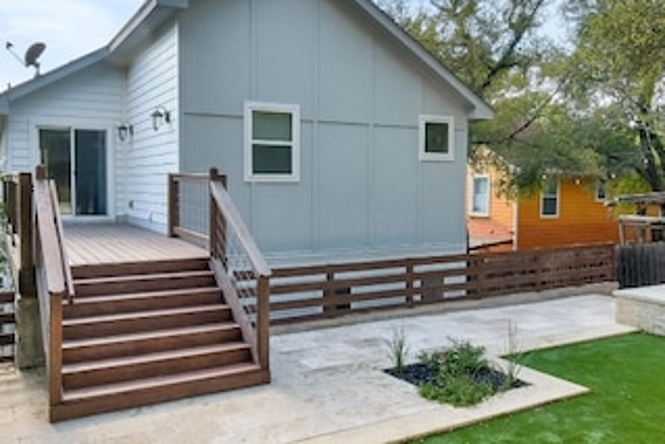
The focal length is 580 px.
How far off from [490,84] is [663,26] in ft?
20.8

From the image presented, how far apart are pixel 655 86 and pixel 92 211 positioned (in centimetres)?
1146

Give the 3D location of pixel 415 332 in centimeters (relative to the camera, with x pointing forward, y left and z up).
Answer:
(805, -113, -150)

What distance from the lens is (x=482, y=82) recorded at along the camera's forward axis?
53.8ft

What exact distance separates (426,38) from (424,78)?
5.90 meters

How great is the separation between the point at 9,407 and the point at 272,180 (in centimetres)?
499

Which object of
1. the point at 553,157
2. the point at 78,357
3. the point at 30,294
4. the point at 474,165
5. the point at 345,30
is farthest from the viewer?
the point at 474,165

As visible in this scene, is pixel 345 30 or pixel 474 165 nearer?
pixel 345 30

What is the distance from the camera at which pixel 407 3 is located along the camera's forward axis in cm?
1679

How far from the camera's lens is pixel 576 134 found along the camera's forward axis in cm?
1535

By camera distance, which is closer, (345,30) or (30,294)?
(30,294)

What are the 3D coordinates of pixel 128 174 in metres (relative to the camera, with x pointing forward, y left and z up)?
(10.69, 3.81, 0.91)

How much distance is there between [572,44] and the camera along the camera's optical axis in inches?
604

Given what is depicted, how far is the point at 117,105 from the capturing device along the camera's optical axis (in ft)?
35.1

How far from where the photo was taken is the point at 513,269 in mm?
10489

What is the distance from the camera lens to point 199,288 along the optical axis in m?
6.68

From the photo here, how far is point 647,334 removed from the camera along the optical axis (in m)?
7.72

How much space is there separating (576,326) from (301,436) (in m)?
5.19

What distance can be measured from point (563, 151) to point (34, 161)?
12.2 metres

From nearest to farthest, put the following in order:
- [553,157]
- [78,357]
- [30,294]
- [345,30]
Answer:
[78,357]
[30,294]
[345,30]
[553,157]

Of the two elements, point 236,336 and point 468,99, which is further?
point 468,99

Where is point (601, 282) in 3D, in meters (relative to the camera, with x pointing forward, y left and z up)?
(11.60, -5.24, -1.16)

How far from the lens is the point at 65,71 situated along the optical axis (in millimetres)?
9679
